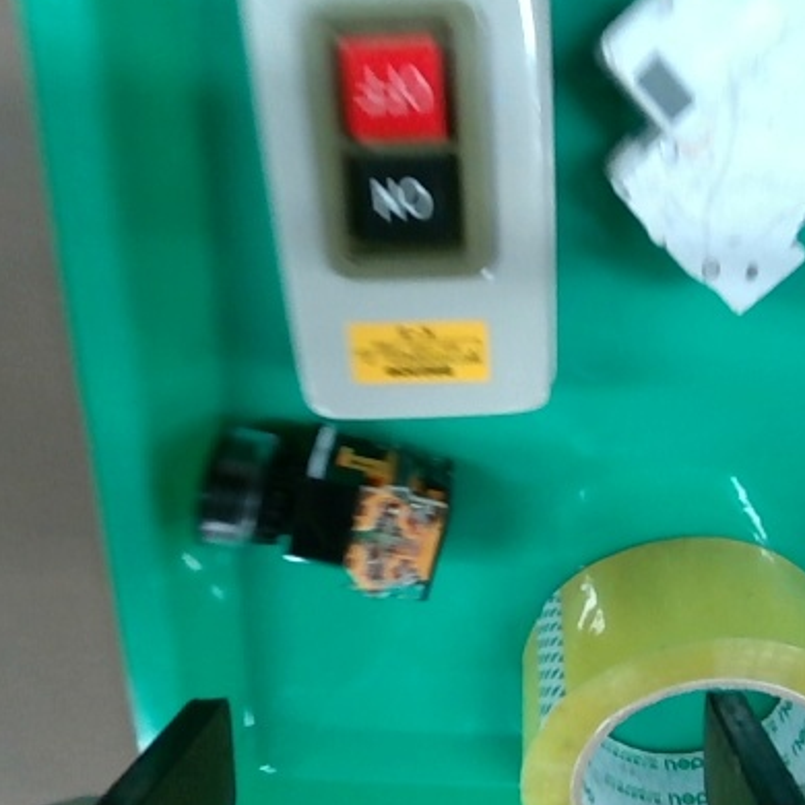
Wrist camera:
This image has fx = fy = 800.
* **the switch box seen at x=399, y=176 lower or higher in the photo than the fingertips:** Higher
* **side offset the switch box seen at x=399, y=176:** Left by 1.4 cm
